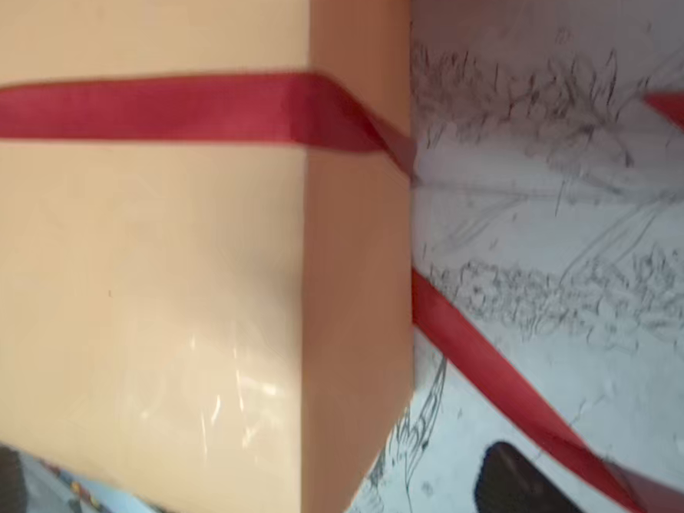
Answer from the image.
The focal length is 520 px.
Verify: the spot at pixel (252, 360) has smaller depth from the camera than the spot at pixel (522, 6).
Options: Yes | No
=> Yes
The spot at pixel (200, 467) is how far from the camera?
Options: 15.8 centimetres | 9.5 centimetres | 26.2 centimetres
=> 15.8 centimetres
depth of the spot at pixel (629, 259)
Options: 36.4 centimetres | 24.3 centimetres
=> 24.3 centimetres
what depth is the spot at pixel (547, 111) at
Options: 40.5 centimetres | 24.6 centimetres
=> 24.6 centimetres
Depth to the spot at pixel (99, 73), please.
Options: 8.4 centimetres | 30.4 centimetres | 4.4 centimetres | 16.0 centimetres
=> 16.0 centimetres
depth from camera for the spot at pixel (204, 235)
Options: 5.1 centimetres | 15.1 centimetres | 8.8 centimetres
=> 15.1 centimetres
Could you tell me how far apart the spot at pixel (99, 73) and the spot at pixel (252, 360) really are?
Options: 6.2 centimetres | 2.3 centimetres | 3.7 centimetres | 10.3 centimetres
=> 10.3 centimetres
